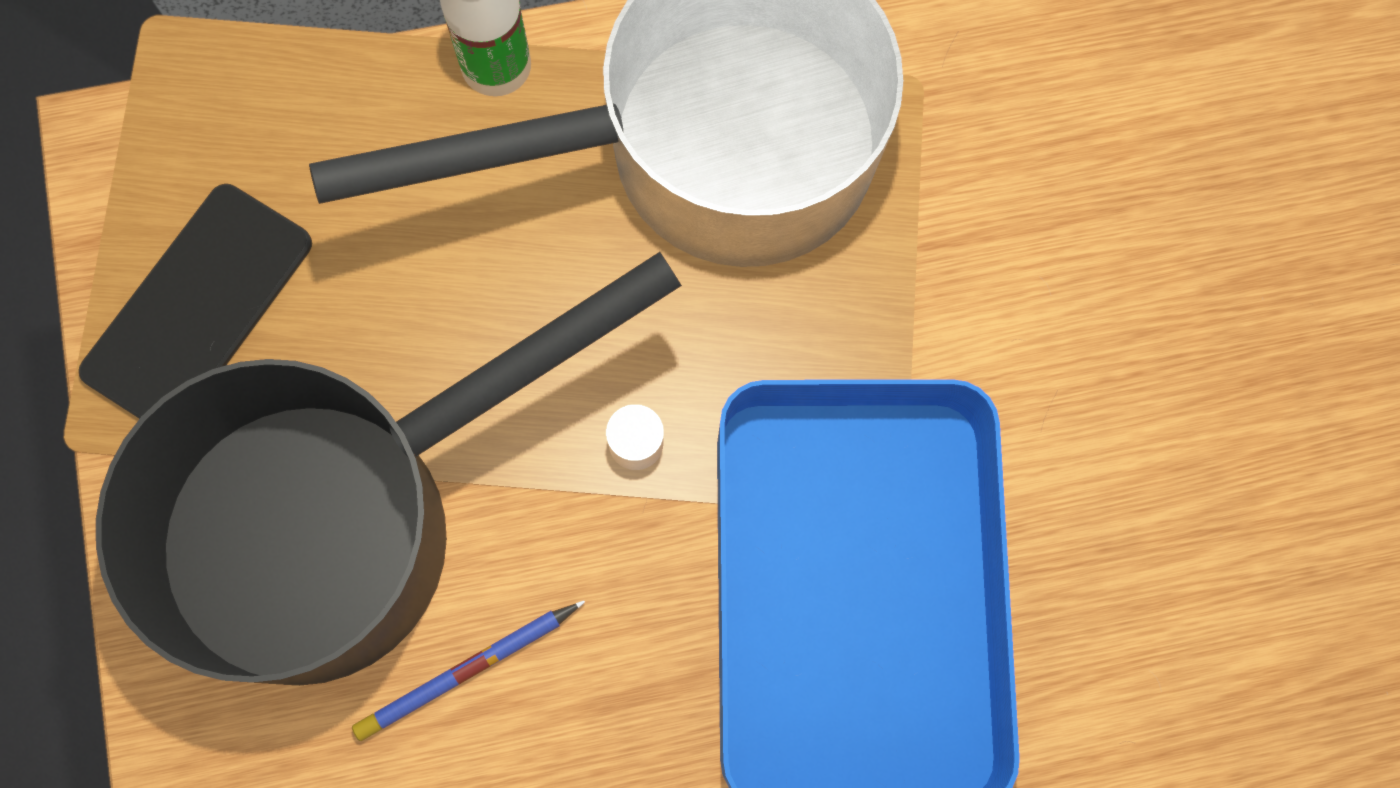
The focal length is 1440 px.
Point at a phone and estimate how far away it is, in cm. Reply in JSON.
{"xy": [197, 300], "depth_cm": 87.0}
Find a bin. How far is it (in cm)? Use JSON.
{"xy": [864, 587], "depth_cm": 84.0}
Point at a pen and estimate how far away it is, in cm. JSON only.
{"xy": [462, 672], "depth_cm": 81.9}
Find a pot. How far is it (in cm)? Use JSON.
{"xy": [705, 125], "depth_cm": 90.8}
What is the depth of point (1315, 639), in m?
0.84
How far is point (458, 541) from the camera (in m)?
0.85
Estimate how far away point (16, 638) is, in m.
1.52
